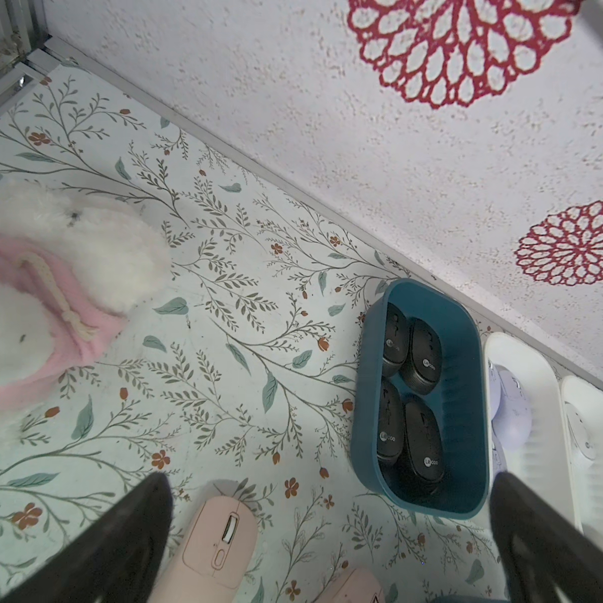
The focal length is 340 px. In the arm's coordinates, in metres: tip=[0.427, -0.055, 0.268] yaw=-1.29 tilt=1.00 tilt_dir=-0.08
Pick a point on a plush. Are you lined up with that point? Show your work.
Plush: at (75, 240)
Spot straight below the gripper: (195, 474)
Offset right in the image ≈ -0.114 m
Offset up in the image ≈ 0.137 m
Image right, in the arm's axes = (cos(yaw), sin(yaw)) = (cos(-1.29), sin(-1.29)) = (0.277, -0.961)
Image up, in the arm's axes = (-sin(yaw), cos(yaw)) = (0.961, 0.277)
Move = offset right × image right + offset up × image up = -0.114 × (0.277, -0.961) + 0.137 × (0.961, 0.277) = (0.100, 0.148) m
New position = tip + move = (0.427, -0.055) + (0.100, 0.148) = (0.527, 0.093) m
Distance to move = √(0.100² + 0.148²) = 0.179 m
Lined up (within 0.02 m)? 0.179 ≥ 0.02, so no
